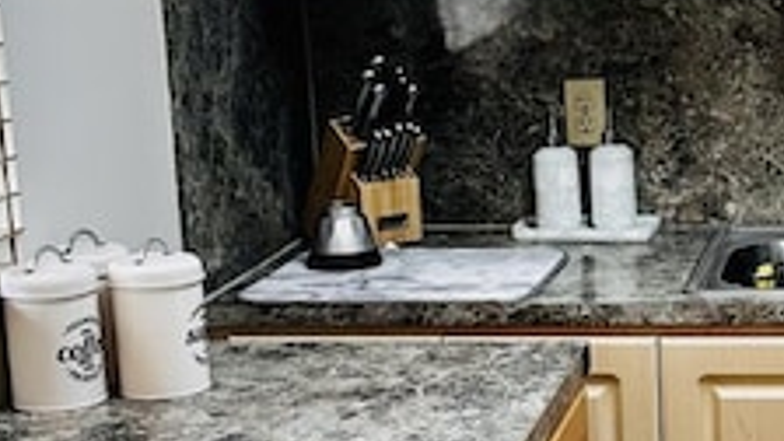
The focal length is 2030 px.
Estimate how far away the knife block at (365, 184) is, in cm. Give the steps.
Edges: (388, 131), (388, 248)
True size: about 19.1 cm
Apparent size = 248 - 131 = 117 px
Depth = focal length * true size / apparent size = 2030 * 19.1 / 117 = 331.4 cm
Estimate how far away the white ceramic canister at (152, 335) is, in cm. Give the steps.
Edges: (152, 248), (161, 403)
True size: about 18.7 cm
Apparent size = sqrt((161 - 152)^2 + (403 - 248)^2) = 155 px
Depth = focal length * true size / apparent size = 2030 * 18.7 / 155 = 244.9 cm
